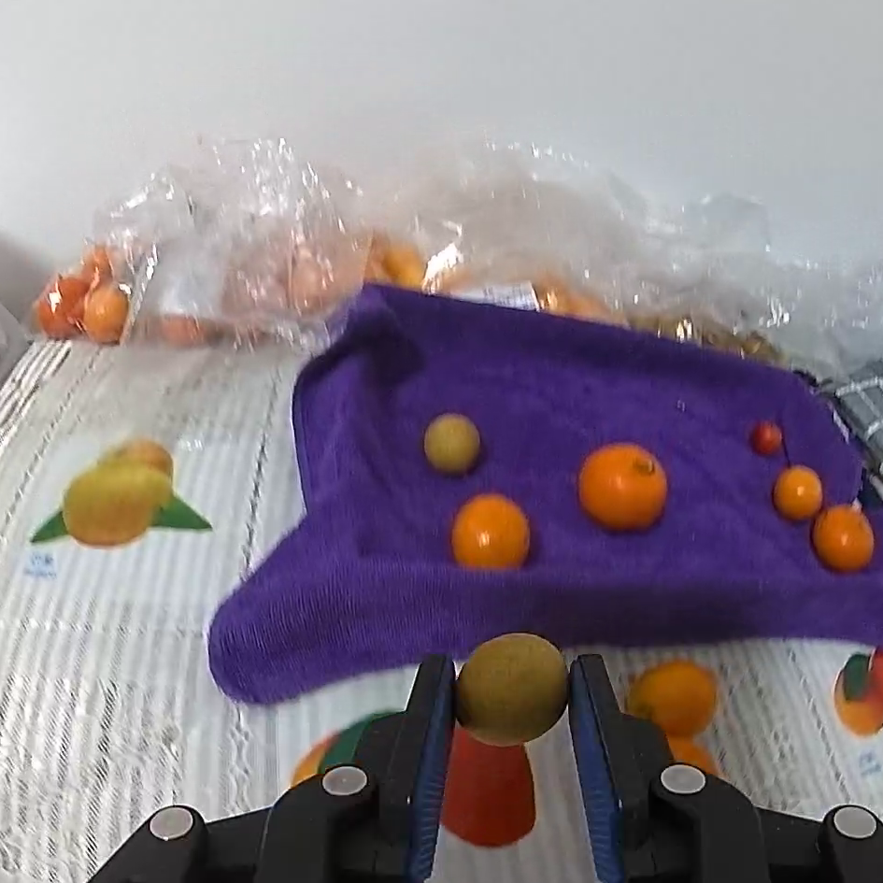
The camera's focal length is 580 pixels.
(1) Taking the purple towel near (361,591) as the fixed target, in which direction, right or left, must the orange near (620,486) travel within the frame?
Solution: left
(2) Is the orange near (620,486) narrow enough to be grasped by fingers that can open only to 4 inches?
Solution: yes
